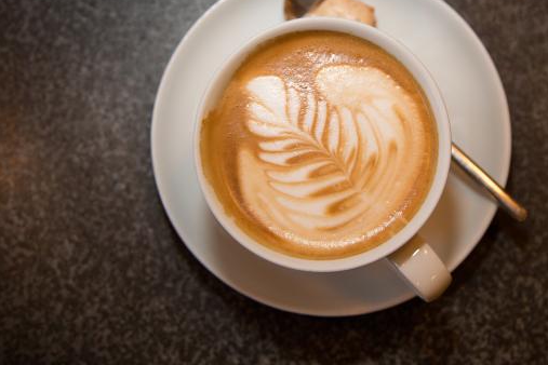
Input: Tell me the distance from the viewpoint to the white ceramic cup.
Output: Roughly 313 mm
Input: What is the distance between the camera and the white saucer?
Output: Roughly 362 mm
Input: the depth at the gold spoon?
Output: Roughly 351 mm
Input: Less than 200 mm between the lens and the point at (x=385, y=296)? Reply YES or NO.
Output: NO
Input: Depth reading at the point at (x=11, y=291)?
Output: Roughly 379 mm
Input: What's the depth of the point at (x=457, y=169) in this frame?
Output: Roughly 355 mm
